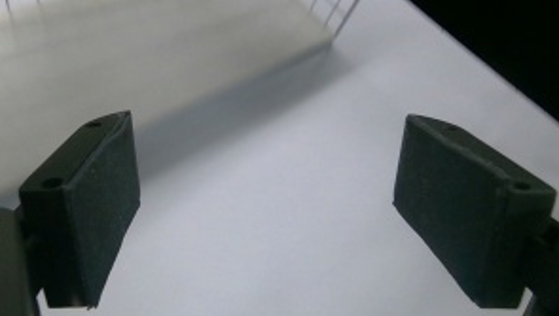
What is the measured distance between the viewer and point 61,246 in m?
0.072

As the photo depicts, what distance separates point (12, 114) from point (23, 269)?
0.265m

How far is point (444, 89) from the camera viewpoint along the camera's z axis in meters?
0.519

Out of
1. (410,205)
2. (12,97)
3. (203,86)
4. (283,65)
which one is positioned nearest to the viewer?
(410,205)

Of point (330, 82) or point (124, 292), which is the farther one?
point (330, 82)

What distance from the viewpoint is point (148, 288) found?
10.19 inches

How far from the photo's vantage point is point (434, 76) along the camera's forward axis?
52.8cm

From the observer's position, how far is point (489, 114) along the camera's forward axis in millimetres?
526

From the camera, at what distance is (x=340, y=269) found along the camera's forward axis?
32.3 centimetres

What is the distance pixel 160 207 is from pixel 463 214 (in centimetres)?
24.0

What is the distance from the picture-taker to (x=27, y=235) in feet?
0.234

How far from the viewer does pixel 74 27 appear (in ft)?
1.095

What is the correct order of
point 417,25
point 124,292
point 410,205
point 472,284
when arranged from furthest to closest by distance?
point 417,25 → point 124,292 → point 410,205 → point 472,284

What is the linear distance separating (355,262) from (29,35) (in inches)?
12.55

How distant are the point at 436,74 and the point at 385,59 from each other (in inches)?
2.89

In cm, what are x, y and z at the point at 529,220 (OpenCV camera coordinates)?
(4.5, 1.1, 7.9)

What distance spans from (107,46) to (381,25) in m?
0.361

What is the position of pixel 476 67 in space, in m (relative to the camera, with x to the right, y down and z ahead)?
(0.267, -0.124, 0.583)

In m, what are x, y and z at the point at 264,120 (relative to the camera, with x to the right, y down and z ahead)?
(-0.015, -0.035, 0.379)

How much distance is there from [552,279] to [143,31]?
36.0cm

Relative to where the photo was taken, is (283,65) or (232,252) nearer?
(232,252)

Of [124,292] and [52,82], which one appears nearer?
[124,292]

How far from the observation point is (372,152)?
1.346ft
